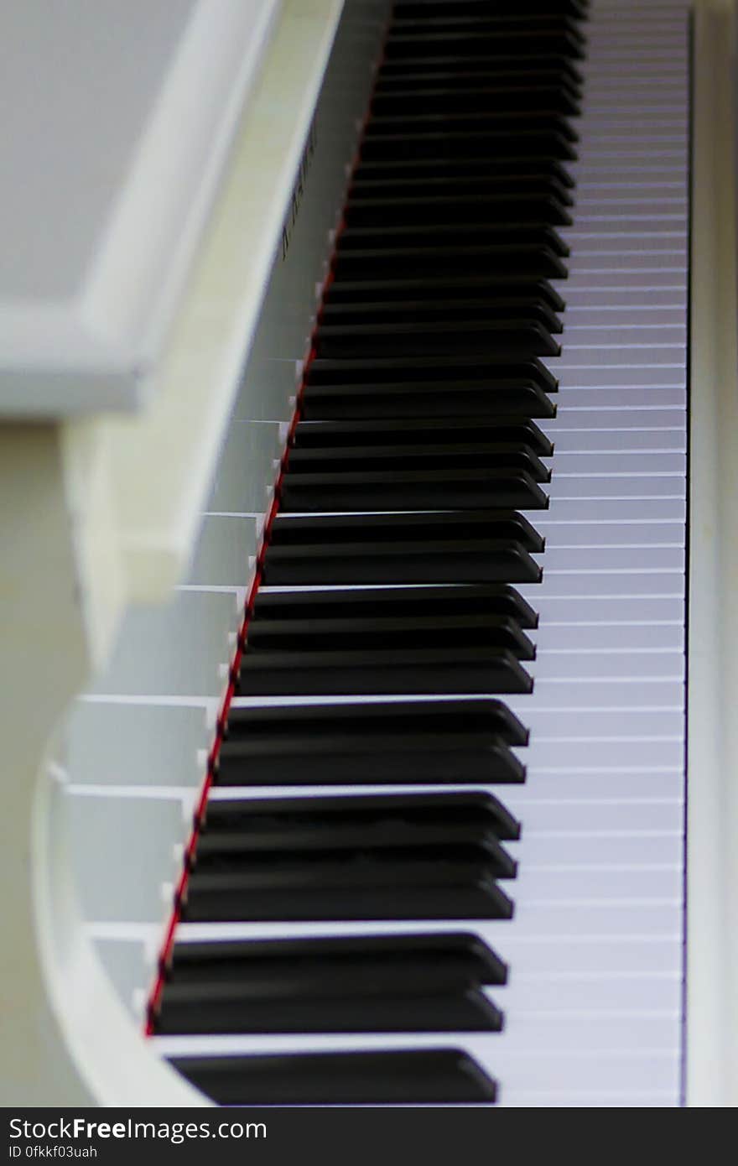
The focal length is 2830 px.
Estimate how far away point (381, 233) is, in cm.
113.5
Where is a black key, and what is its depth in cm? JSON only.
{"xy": [331, 986], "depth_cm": 78.5}
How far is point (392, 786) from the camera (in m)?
0.853
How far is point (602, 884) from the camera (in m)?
0.822
